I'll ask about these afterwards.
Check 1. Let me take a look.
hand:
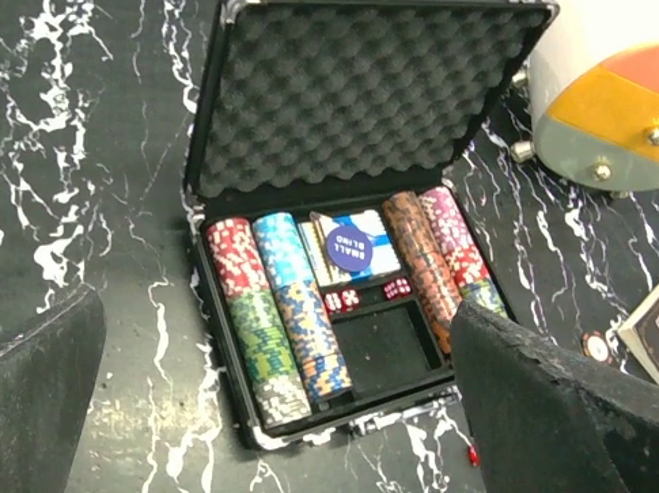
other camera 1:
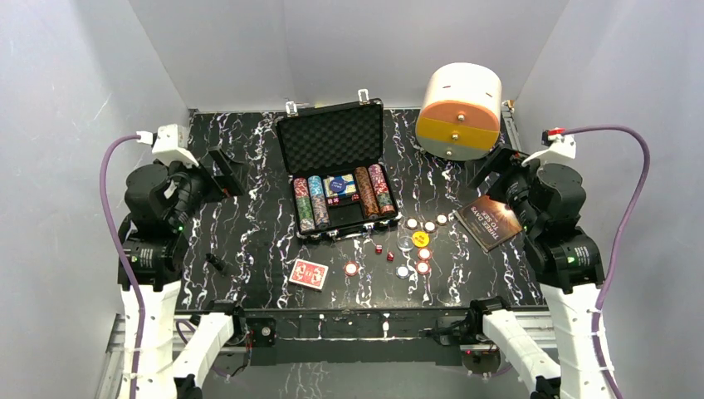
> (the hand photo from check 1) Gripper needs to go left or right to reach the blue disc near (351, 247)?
Right, I think.
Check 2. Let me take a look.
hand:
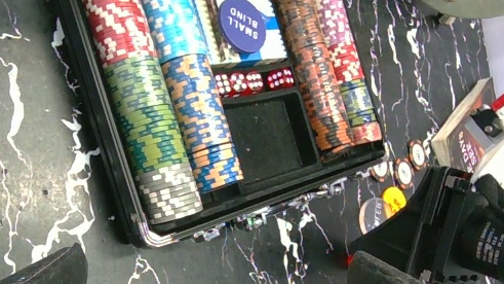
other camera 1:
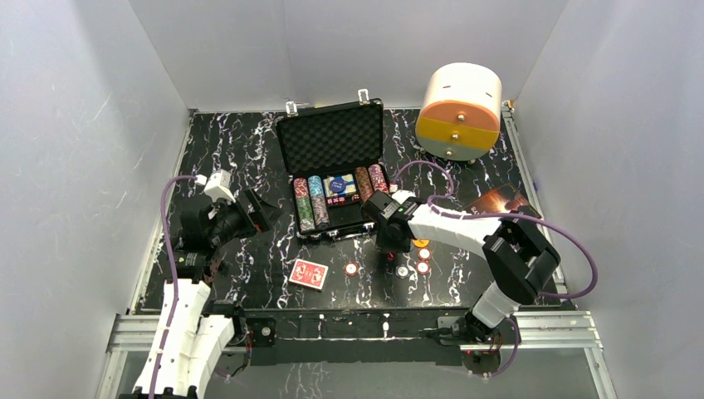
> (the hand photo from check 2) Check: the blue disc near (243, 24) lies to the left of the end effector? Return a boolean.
false
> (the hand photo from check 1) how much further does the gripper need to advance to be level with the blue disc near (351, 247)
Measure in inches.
It's 10.2 inches.
